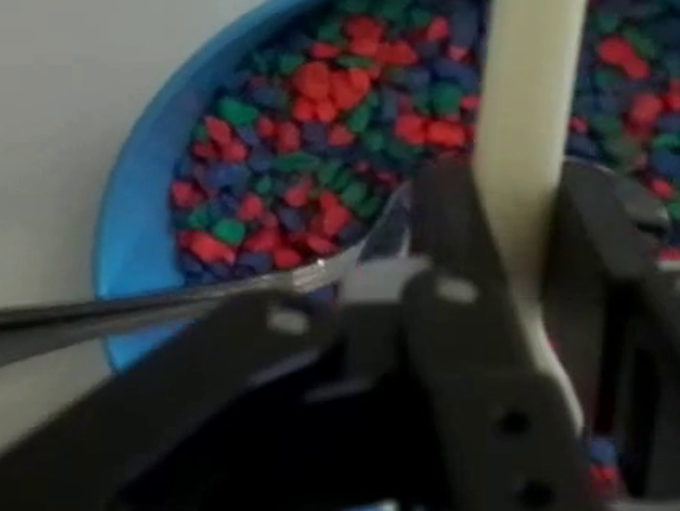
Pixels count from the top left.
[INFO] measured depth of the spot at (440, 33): 0.249 meters
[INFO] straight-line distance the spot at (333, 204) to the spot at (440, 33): 0.053 meters
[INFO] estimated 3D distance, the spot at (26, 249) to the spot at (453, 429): 0.265 meters
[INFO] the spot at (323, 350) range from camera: 0.118 meters
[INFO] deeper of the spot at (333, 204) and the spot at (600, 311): the spot at (333, 204)
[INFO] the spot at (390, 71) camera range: 0.255 meters
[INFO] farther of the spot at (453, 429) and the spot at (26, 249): the spot at (26, 249)
